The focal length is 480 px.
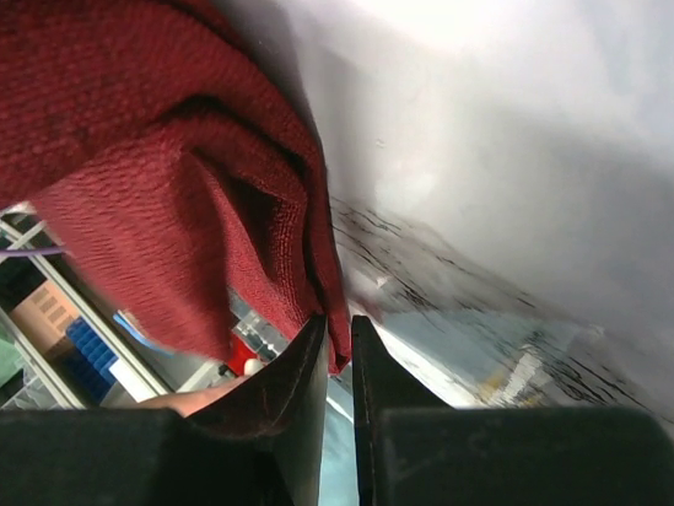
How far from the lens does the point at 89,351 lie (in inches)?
90.96

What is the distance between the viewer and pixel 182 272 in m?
0.101

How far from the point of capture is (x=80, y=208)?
0.279 ft

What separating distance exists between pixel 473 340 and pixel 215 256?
5.8 cm

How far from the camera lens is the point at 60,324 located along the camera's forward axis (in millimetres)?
2364

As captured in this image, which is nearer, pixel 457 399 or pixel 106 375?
pixel 457 399

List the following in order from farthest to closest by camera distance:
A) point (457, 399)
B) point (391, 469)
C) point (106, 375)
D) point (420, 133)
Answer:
point (106, 375)
point (457, 399)
point (420, 133)
point (391, 469)

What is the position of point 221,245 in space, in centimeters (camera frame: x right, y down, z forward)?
(-2.5, -0.2, 10.5)

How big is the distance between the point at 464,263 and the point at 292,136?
3.5cm

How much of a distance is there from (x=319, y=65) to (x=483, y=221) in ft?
0.098

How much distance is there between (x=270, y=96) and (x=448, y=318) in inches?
2.28

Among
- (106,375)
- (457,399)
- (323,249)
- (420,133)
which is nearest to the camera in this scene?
(420,133)

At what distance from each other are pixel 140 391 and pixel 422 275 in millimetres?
2404

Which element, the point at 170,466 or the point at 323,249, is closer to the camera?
the point at 170,466

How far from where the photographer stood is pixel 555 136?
0.144ft

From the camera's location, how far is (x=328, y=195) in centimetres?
9.9

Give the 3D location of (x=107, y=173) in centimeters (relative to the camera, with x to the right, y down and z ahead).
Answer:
(-3.5, -1.2, 7.6)

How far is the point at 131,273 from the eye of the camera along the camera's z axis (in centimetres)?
10.3

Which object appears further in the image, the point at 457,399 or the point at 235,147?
the point at 457,399

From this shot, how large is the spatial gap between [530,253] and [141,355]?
2534 mm

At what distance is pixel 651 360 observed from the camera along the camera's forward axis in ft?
0.195

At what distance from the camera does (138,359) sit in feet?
7.534

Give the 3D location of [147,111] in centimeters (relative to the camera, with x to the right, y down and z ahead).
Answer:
(-2.5, -1.9, 6.6)
